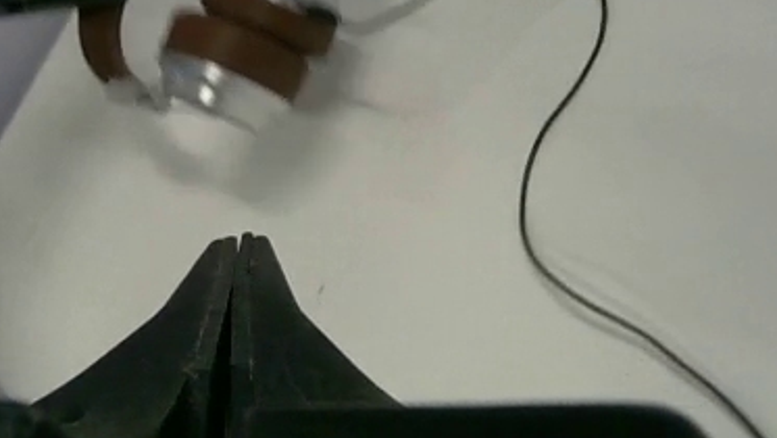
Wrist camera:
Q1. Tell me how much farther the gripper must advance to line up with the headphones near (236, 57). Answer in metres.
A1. 0.23 m

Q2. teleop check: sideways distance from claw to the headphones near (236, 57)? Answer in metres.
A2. 0.01 m to the left

